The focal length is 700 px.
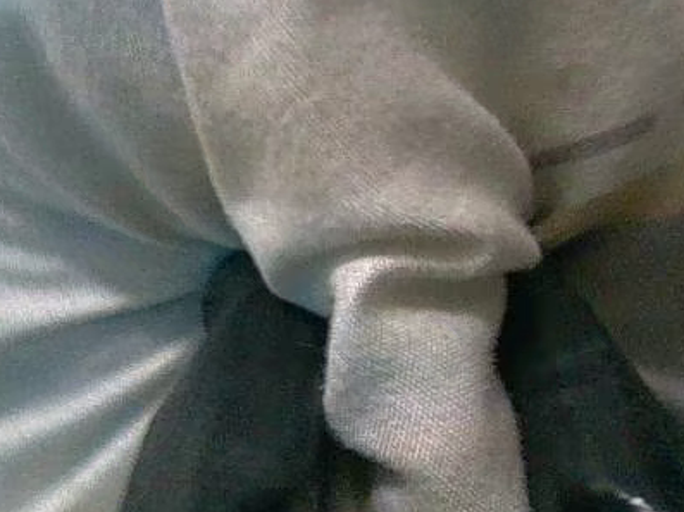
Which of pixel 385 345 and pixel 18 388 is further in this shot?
pixel 18 388

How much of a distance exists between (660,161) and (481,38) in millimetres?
25

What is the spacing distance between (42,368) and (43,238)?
0.78 inches

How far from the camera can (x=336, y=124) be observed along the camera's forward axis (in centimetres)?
5.9

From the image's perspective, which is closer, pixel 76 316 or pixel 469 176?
pixel 469 176

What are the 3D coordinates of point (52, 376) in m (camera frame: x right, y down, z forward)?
(-0.039, 0.016, 0.096)

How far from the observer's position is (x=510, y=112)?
70 mm

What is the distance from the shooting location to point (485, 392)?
0.209 ft

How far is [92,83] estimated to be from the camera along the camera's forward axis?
0.215ft

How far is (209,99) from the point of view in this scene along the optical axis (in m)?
0.060

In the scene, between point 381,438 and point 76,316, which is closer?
point 381,438

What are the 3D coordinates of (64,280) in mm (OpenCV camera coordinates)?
(-35, 3, 90)

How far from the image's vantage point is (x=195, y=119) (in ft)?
0.203

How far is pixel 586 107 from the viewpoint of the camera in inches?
2.77

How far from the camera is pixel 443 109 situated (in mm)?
60

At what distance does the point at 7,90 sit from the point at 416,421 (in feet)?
0.168

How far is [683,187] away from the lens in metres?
0.078

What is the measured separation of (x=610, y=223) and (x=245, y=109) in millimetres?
47

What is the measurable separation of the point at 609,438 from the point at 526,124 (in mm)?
31

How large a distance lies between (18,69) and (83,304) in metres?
0.033

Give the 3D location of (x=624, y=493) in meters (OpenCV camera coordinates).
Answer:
(0.022, 0.019, 0.057)
